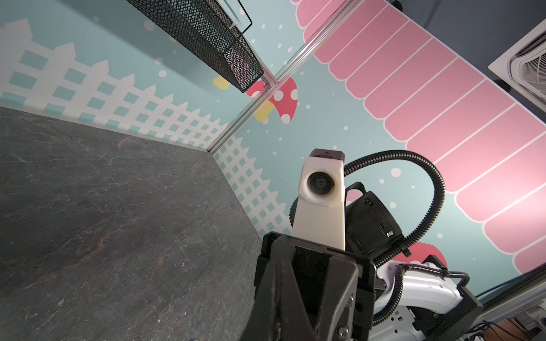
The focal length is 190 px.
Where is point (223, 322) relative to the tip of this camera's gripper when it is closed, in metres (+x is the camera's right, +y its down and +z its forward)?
(-0.122, 0.288, 0.344)

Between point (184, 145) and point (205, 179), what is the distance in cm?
18.3

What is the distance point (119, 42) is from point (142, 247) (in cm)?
43.6

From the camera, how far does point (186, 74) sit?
0.597 meters

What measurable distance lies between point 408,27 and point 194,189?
3.063ft

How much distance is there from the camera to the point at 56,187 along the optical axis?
352mm

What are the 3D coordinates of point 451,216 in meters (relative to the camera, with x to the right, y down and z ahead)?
(0.551, 0.153, 0.601)

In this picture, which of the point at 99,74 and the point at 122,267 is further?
the point at 99,74

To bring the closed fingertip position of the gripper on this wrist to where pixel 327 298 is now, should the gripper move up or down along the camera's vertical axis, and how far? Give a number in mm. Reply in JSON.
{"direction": "down", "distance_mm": 24}

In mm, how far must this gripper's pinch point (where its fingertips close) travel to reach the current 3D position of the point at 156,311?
397

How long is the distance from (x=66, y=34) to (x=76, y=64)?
0.060 meters

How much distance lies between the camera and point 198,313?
40.8cm

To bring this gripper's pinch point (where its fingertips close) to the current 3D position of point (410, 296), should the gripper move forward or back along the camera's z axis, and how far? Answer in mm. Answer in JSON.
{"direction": "forward", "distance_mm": 206}

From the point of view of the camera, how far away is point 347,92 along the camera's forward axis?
75.3 cm

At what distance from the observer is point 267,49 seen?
28.11 inches

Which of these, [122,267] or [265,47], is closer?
[122,267]

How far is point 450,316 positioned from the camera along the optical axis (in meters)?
0.318

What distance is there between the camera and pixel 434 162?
62.7 centimetres

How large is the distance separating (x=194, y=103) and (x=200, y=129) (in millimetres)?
141

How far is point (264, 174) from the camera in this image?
0.858 m

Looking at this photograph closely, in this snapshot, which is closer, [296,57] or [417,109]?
[417,109]

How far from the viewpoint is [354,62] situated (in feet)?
2.471

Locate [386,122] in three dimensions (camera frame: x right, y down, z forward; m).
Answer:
(0.397, -0.143, 0.692)

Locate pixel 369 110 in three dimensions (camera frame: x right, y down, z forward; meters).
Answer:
(0.350, -0.191, 0.716)

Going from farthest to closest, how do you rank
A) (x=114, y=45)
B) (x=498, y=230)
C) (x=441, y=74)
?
(x=441, y=74) > (x=498, y=230) > (x=114, y=45)

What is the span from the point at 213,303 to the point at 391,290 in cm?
38.4

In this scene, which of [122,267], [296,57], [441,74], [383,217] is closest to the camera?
[383,217]
